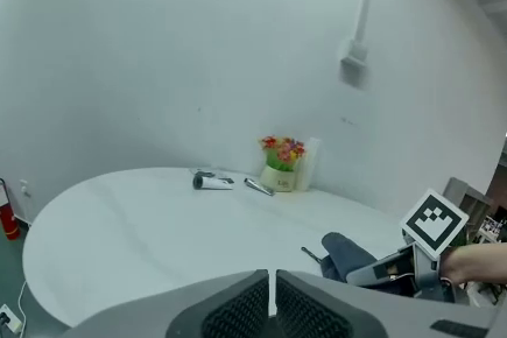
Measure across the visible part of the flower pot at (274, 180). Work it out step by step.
Actual size: about 12.9 cm
Opposite edges: (260, 176), (294, 183)
Size in the image = sqrt((294 - 260)^2 + (183 - 176)^2) = 35 px
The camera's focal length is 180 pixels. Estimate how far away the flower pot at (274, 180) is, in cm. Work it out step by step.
Depth = focal length * actual size / size in the image = 180 * 12.9 / 35 = 66.3 cm
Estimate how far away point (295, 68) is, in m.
0.586
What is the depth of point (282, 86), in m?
0.608
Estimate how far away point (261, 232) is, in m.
0.402
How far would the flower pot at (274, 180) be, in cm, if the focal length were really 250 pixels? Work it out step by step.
Depth = focal length * actual size / size in the image = 250 * 12.9 / 35 = 92.1 cm
